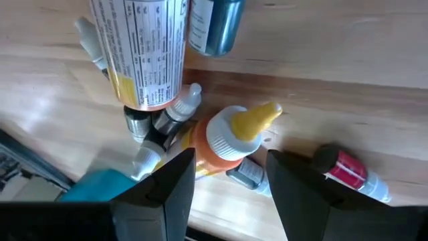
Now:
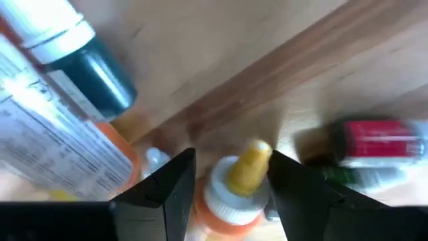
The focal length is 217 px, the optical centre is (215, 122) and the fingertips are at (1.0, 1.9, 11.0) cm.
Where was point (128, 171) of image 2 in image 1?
[176, 93]
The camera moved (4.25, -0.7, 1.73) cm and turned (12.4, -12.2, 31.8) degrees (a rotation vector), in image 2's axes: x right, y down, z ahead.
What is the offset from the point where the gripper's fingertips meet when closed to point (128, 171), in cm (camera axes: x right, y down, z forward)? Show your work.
In image 1: (176, 93)
Lens distortion: small
Without the rotation = (176, 93) rotated by (-12.4, 12.2, -31.8) degrees = (224, 150)
Shift in x = 224 - 128 = 96 px
Pixels from centre = 224 - 215 = 9 px
Depth = (focal length × move right - pixels from centre × move ahead) / shift = (217 × 4.25 - 9 × 1.73) / 96 = (922.25 - 15.57) / 96 = 906.68 / 96 = 9.4 cm
Right of the camera = (x - centre x) × depth / focal length = (128 - 215) × 9.4 / 217 = -3.8 cm
Down from the camera = (y - centre y) × depth / focal length = (171 - 122) × 9.4 / 217 = 2.1 cm
Offset = (right, down, depth) - fingertips = (-3.8, 2.1, 9.4) - (1.0, 1.9, 11.0) = (-4.8, 0.2, -1.6) cm
Between the fingers? maybe
